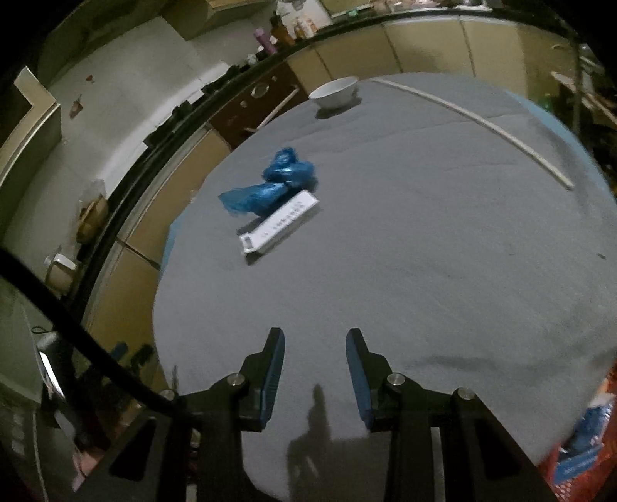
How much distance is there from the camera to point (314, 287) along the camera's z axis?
9.83 inches

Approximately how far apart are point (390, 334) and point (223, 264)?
10.58 inches

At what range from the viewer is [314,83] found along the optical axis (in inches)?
39.70

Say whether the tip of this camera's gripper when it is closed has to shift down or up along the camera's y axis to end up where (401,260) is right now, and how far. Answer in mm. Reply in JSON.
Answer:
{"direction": "up", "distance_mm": 47}

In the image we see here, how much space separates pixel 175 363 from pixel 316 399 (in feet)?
0.807

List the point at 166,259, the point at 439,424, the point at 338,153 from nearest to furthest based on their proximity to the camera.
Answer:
the point at 439,424
the point at 338,153
the point at 166,259

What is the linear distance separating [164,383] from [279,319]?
55.8 cm

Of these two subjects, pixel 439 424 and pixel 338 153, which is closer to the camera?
pixel 439 424

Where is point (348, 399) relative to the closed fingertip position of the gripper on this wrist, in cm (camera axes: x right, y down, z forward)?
(2.9, 7.0, 4.9)

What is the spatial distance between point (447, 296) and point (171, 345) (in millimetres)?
392

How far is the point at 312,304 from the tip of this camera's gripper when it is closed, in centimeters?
11.2

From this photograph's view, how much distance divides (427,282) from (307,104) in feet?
2.088

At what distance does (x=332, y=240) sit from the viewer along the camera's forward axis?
0.270 metres

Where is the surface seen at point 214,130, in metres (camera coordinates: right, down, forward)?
(-0.301, -0.435, 0.589)

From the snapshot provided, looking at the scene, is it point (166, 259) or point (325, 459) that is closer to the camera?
point (325, 459)

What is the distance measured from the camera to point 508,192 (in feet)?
0.604

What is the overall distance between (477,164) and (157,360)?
0.803m

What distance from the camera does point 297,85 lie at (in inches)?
32.98

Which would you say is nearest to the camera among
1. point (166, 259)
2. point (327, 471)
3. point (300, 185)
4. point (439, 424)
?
point (439, 424)

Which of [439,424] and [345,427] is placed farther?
[345,427]

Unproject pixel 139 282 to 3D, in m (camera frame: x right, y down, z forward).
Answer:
(-0.435, 0.027, 0.482)

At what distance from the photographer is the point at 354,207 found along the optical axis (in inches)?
10.93

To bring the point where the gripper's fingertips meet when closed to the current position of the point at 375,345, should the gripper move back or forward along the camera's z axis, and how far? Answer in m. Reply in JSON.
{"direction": "forward", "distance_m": 0.062}

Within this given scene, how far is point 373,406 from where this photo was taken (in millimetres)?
67

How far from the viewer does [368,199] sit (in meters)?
0.274

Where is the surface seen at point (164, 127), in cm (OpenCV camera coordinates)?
(-56.9, -55.5, 65.3)

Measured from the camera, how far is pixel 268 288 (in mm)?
281
